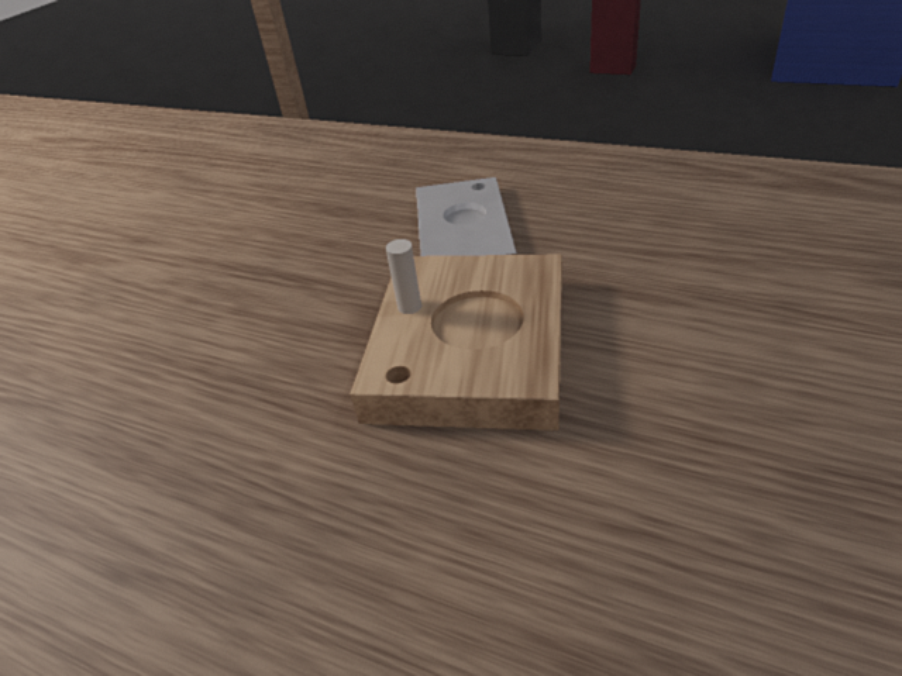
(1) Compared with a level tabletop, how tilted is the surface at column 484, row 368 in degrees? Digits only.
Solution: 0
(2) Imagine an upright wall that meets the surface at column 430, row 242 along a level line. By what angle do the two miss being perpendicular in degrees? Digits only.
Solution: 0
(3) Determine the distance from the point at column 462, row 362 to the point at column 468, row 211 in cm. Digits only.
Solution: 16.9
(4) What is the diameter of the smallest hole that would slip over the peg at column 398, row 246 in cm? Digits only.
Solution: 1.3
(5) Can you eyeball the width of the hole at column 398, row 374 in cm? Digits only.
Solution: 1.2
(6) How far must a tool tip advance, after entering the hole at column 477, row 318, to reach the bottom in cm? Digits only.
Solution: 0.5
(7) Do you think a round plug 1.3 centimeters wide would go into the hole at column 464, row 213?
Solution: yes
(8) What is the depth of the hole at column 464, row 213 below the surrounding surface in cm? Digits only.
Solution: 0.5
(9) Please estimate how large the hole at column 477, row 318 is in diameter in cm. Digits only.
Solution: 4.8
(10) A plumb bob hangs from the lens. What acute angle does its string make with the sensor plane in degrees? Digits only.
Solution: 40
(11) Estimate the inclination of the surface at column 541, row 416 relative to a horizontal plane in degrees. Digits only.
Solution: 90
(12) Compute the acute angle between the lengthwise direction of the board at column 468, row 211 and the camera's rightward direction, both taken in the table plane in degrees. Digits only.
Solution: 86
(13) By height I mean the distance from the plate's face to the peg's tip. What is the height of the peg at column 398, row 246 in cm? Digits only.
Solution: 3.8
